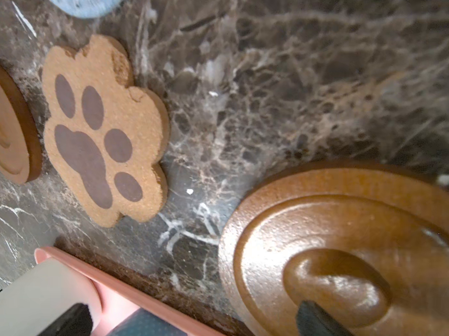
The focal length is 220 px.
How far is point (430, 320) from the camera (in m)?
0.081
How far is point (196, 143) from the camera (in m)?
0.114
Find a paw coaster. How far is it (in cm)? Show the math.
Pixel: (107, 124)
Opposite edges: (103, 36), (109, 226)
Size in pixels = √((109 − 103)² + (226 − 36)²) = 190 px
Real size ≈ 12.0 cm
Depth = focal length × real size ÷ size in pixels = 220 × 12.0 ÷ 190 = 13.9 cm
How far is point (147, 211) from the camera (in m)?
0.143
